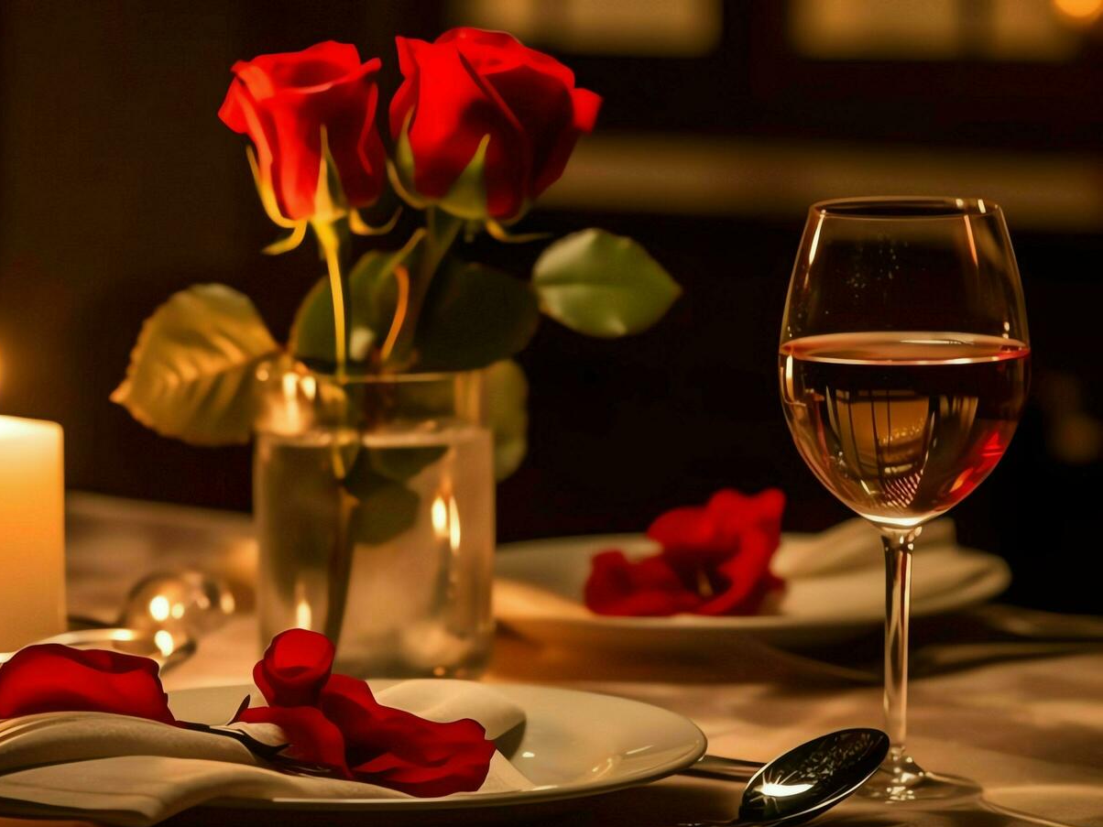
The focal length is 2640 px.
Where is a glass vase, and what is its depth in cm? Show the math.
Pixel: (377, 518)
Edge pixels: (343, 378), (415, 674)
Size in pixels = sqrt((415 - 343)^2 + (674 - 378)^2) = 305 px
Physical size: about 12.3 cm
Depth = focal length * physical size / size in pixels = 2640 * 12.3 / 305 = 106.5 cm
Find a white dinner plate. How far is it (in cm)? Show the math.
Pixel: (536, 748)
Edge pixels: (172, 821), (702, 740)
Size in pixels = sqrt((702 - 172)^2 + (821 - 740)^2) = 536 px
Physical size: about 18.3 cm
Depth = focal length * physical size / size in pixels = 2640 * 18.3 / 536 = 90.1 cm
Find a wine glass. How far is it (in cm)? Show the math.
Pixel: (904, 386)
Edge pixels: (900, 799), (904, 197)
Size in pixels = sqrt((904 - 900)^2 + (799 - 197)^2) = 602 px
Physical size: about 20.8 cm
Depth = focal length * physical size / size in pixels = 2640 * 20.8 / 602 = 91.2 cm
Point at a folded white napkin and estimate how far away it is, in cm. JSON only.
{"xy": [166, 760], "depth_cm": 79.7}
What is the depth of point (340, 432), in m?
1.06
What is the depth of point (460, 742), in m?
0.85
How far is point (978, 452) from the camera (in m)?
0.91
